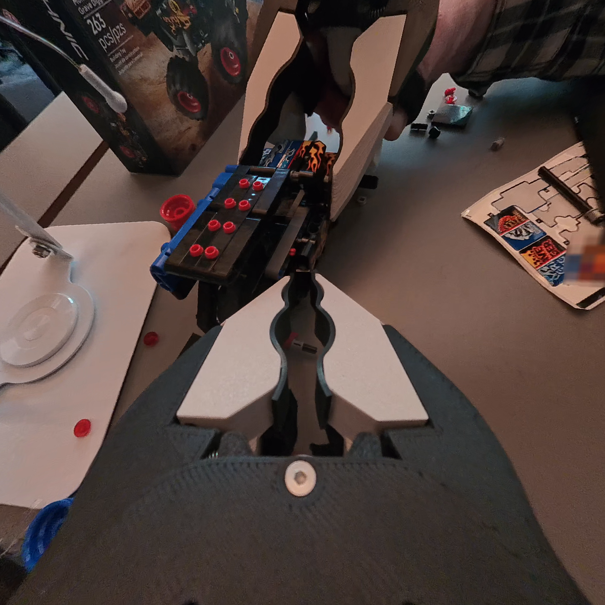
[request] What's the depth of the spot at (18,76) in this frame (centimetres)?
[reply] 213.4
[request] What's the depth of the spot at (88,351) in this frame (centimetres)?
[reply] 19.8
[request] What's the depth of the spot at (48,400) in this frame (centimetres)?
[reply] 18.5
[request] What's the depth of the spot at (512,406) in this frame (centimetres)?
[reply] 14.8
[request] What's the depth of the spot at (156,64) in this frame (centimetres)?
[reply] 22.3
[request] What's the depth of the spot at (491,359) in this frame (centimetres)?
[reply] 16.0
